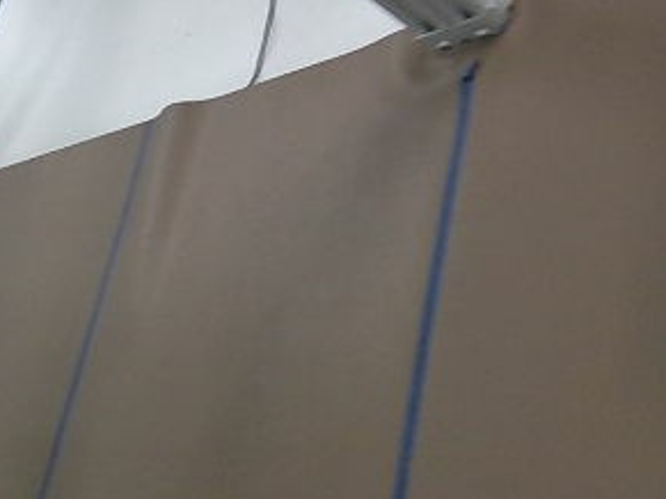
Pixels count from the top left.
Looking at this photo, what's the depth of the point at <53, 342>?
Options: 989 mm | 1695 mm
989 mm

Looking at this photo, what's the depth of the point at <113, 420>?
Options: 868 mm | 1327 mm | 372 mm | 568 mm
868 mm

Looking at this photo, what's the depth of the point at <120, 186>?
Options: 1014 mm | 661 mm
1014 mm

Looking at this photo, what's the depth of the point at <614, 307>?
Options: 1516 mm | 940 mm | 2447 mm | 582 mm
582 mm

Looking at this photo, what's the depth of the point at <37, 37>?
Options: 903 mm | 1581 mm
1581 mm

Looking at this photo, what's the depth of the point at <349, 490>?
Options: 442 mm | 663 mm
663 mm

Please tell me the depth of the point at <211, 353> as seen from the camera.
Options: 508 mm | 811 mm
811 mm

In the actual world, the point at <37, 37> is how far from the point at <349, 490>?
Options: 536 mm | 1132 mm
1132 mm

